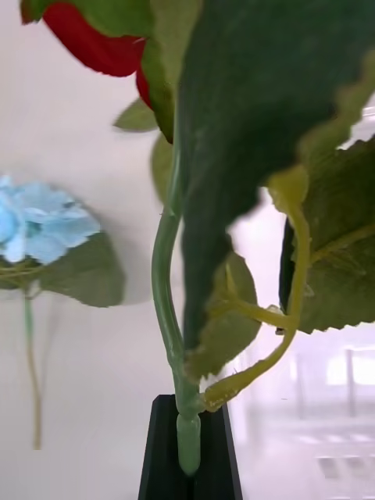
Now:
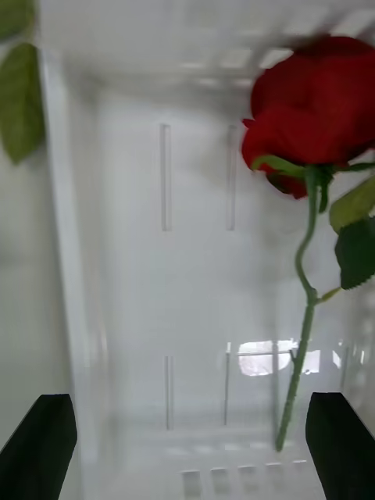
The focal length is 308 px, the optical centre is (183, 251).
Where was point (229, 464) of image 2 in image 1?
[362, 453]
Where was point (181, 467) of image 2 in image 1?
[316, 454]
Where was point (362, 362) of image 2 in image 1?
out of view
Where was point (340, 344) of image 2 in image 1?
out of view
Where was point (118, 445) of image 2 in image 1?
[258, 433]
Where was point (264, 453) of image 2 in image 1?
out of view
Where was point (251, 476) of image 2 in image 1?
out of view
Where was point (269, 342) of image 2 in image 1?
out of view
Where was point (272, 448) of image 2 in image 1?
out of view
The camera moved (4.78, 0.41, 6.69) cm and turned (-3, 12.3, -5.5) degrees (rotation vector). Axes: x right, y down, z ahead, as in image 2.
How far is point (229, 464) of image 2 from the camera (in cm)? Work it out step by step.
Same point in image 1: (362, 453)
Lens distortion: too large to triangulate
Depth by eye ≈ 27.5 cm
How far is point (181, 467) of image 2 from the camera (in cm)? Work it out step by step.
Same point in image 1: (316, 454)
Lens distortion: too large to triangulate
Depth by eye ≈ 27.5 cm
